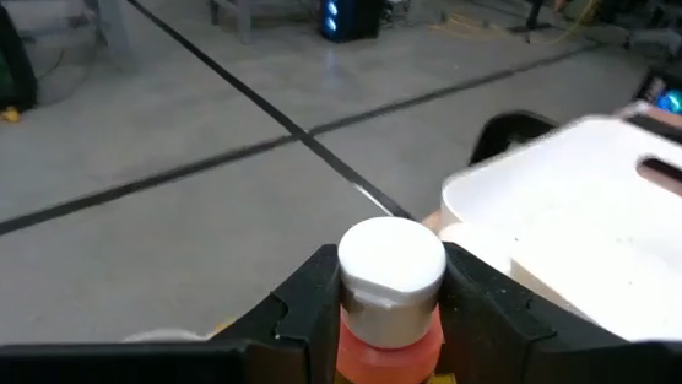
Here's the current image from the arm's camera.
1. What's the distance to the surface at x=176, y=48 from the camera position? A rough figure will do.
3.0 m
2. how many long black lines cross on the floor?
there are two black lines crossing on the floor.
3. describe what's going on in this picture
a black gripper is closed around a white-topped object with an orange-red part below it. a white container sits on the right, and behind it all is a grey floor with dark lines. some blurry equipment with blue lights shows up in the background.
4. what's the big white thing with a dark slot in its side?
a white plastic bin or tray
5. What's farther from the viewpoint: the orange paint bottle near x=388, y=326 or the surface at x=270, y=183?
the surface at x=270, y=183
